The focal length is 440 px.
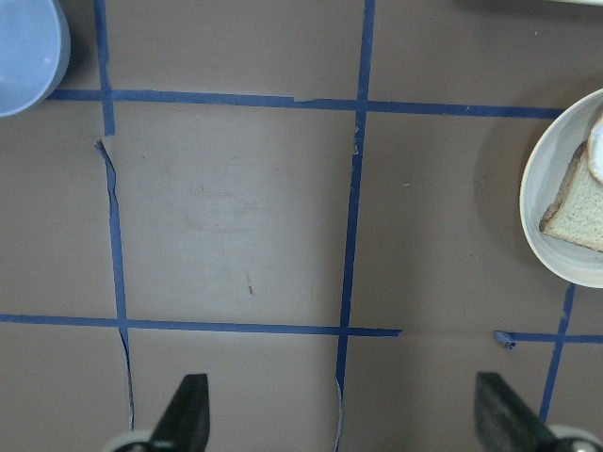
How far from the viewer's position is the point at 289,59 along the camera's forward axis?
0.403 meters

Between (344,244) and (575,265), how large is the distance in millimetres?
236

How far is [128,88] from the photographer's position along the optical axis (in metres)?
0.409

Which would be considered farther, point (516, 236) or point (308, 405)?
point (308, 405)

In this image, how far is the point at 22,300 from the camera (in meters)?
0.466

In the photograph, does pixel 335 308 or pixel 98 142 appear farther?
pixel 335 308

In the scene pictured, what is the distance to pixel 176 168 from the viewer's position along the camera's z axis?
1.409ft

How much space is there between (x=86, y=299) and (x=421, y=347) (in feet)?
1.207

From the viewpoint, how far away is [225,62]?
0.403 m

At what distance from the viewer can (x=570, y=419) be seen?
0.512 m

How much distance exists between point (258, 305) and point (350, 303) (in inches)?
3.87

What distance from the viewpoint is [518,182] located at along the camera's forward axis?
0.436 meters

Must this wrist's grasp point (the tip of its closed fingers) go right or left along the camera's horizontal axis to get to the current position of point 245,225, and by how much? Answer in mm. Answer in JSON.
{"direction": "left", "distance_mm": 72}

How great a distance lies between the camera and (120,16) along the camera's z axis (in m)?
0.392

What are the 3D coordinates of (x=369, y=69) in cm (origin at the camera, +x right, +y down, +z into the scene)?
(6.1, -14.8, 40.6)

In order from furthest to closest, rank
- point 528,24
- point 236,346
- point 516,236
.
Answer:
point 236,346, point 516,236, point 528,24

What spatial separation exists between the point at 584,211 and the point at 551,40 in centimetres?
16.5

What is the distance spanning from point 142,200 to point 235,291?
0.436ft

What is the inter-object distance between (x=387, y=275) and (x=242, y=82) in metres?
0.242

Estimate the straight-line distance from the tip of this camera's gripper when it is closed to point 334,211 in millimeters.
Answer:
292

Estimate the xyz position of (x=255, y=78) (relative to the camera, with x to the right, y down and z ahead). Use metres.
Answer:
(-0.045, -0.139, 0.407)

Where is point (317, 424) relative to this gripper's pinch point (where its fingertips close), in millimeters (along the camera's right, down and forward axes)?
(4, 173, 351)

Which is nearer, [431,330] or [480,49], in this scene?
[480,49]

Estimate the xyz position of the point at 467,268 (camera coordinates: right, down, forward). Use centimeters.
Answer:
(17.2, 4.3, 46.0)

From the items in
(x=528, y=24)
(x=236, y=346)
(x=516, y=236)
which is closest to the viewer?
(x=528, y=24)

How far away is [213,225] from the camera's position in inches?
17.53

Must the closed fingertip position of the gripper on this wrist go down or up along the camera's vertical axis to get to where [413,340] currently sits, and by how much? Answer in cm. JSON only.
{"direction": "down", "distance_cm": 6.7}
